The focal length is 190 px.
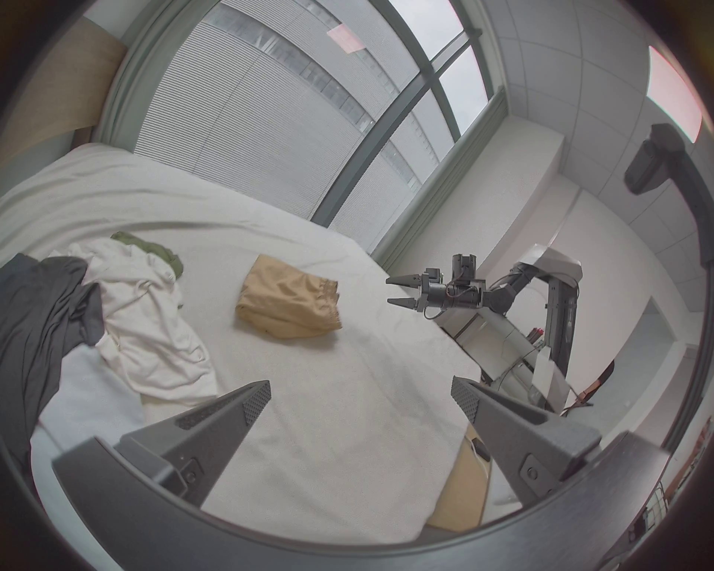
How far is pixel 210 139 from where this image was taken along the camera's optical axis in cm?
72.6

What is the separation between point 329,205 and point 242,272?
3.833 feet

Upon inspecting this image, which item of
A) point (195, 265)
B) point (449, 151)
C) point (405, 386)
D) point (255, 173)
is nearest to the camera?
point (195, 265)

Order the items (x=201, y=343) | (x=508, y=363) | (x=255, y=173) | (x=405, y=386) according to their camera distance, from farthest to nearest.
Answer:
(x=508, y=363)
(x=255, y=173)
(x=405, y=386)
(x=201, y=343)

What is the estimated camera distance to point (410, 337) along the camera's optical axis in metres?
0.737

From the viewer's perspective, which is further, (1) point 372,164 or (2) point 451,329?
(2) point 451,329

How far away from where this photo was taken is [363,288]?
86.5 cm

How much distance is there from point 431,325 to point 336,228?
3.564ft

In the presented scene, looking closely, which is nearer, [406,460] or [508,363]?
[406,460]

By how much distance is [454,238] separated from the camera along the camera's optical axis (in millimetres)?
1882

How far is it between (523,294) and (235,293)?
260.2 cm

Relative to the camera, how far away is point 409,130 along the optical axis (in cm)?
130.0

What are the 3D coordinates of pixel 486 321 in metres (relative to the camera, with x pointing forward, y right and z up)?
(1.955, 1.523, -0.414)

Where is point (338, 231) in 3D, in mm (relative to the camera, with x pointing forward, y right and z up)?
(1624, -151, 471)

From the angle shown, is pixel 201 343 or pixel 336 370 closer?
pixel 201 343

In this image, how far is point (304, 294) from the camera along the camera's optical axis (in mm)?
467

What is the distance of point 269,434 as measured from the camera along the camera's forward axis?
20.9 centimetres

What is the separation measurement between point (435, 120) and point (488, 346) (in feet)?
8.566

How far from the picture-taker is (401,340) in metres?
0.672

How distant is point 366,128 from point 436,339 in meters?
1.553

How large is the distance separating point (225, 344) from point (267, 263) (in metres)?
0.261

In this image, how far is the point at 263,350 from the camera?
1.042 ft

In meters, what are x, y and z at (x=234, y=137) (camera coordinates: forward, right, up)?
(0.799, -0.688, 0.836)
